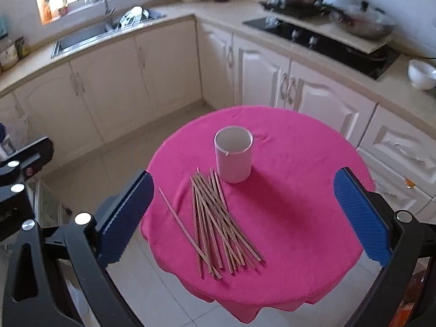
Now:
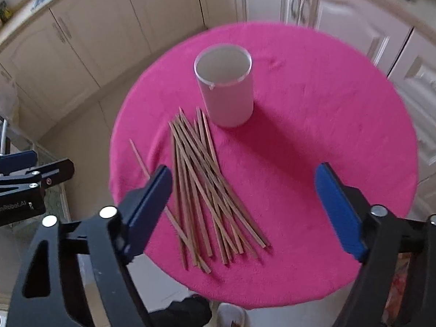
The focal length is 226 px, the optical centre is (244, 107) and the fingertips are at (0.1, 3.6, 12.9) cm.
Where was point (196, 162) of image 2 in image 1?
[211, 204]
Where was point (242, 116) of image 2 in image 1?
[244, 175]
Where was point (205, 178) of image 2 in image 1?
[218, 215]
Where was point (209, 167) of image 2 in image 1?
[220, 208]
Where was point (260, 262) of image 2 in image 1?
[257, 272]
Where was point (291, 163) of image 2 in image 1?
[278, 207]
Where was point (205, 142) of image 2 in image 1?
[217, 192]
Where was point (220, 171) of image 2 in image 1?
[228, 211]
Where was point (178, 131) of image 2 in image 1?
[197, 184]
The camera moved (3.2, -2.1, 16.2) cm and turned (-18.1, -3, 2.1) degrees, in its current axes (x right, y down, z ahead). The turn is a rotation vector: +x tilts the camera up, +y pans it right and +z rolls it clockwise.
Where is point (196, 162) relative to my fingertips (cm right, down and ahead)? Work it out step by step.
Match in image 1: (211, 204)
Lens distortion: too large to triangulate
Depth by eye ≈ 32.8 cm
Right of the camera ≈ -7.3 cm
Down from the camera ≈ 8.3 cm
Offset = (right, down, depth) - fingertips = (-7.3, 8.3, 32.8) - (0.1, 3.6, 12.9) = (-7.4, 4.7, 19.9) cm
Would the fingertips close on that exact spot? no
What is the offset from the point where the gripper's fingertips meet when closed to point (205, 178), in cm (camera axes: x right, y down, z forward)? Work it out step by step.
Match in image 1: (218, 215)
Lens distortion: too large to triangulate
Depth by eye ≈ 31.3 cm
Right of the camera ≈ -5.6 cm
Down from the camera ≈ 10.3 cm
Offset = (right, down, depth) - fingertips = (-5.6, 10.3, 31.3) - (0.1, 3.6, 12.9) = (-5.7, 6.7, 18.4) cm
Would the fingertips close on that exact spot? no
